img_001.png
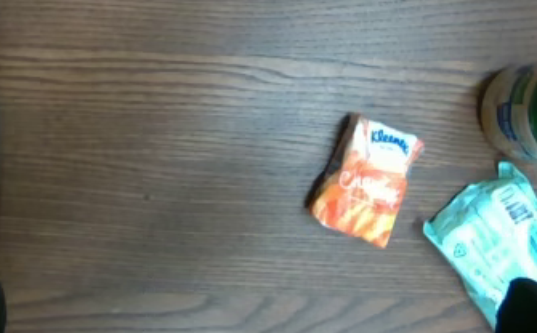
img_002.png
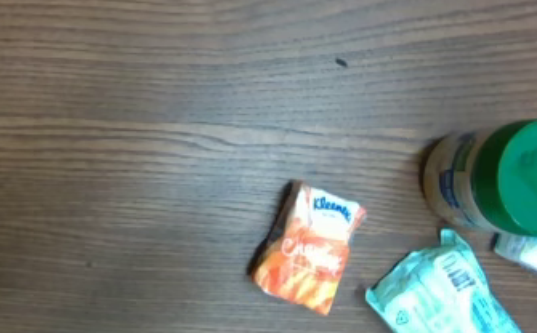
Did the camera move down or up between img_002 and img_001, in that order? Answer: Down.
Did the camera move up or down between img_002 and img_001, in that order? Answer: Down.
